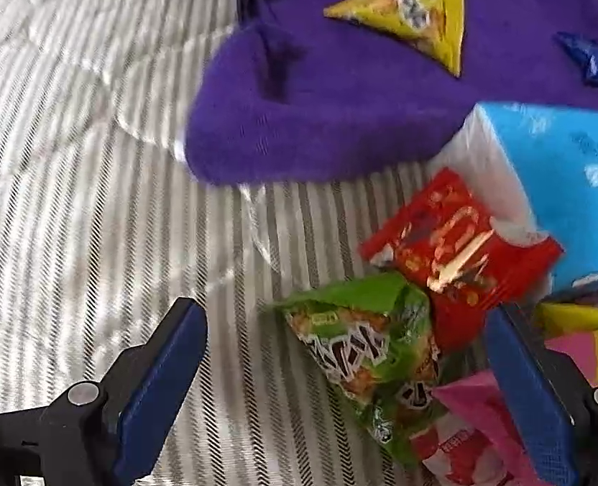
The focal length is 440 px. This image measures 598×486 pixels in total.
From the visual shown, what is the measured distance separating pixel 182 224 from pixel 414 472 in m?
0.14

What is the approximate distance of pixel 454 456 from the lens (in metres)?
0.14

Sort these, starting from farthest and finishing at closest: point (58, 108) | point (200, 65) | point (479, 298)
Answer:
point (200, 65) > point (58, 108) > point (479, 298)

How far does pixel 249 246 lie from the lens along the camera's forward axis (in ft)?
0.62

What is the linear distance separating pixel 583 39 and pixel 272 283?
1.055ft

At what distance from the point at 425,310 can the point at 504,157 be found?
71 mm

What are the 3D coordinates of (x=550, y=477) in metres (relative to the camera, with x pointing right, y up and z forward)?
(0.045, -0.046, 0.065)

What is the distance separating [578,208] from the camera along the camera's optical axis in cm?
15.0

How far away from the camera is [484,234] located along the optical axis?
0.15 metres

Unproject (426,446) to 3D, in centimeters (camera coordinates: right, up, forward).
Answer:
(4.4, -7.5, 14.5)

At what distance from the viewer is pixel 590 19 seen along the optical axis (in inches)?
11.86

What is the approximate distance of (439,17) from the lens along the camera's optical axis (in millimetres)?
217

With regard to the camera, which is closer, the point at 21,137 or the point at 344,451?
the point at 344,451

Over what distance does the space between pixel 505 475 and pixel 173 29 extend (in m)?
0.28

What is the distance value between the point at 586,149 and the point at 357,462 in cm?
16.4

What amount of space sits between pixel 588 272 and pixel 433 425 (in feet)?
0.27

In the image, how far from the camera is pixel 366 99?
0.23 m

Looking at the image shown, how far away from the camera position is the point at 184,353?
0.327ft

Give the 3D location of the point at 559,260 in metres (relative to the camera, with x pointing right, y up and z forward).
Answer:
(0.094, -0.009, 0.142)

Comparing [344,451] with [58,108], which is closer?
[344,451]

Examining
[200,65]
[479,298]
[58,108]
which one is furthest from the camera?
[200,65]

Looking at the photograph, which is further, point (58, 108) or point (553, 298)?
point (58, 108)

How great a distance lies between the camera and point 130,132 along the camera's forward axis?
207 mm
